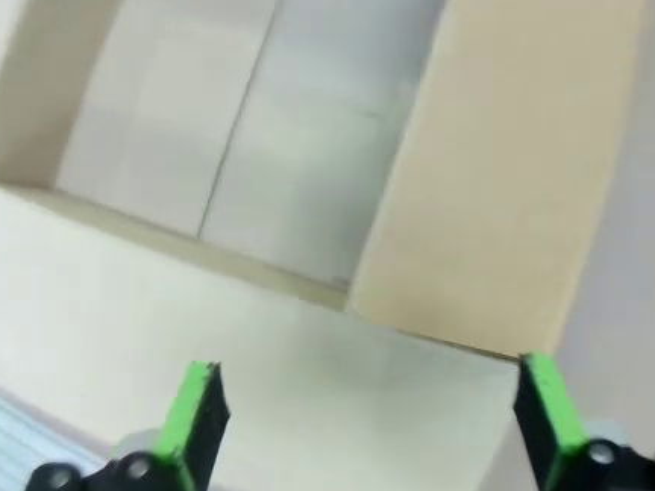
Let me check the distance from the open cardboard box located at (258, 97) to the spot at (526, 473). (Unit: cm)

34.7 cm

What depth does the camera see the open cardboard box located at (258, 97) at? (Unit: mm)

378 mm

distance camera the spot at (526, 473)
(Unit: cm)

38.2 cm

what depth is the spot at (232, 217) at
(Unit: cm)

38.3 cm

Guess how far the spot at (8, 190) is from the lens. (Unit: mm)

304 mm

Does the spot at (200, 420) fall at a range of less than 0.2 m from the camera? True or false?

true

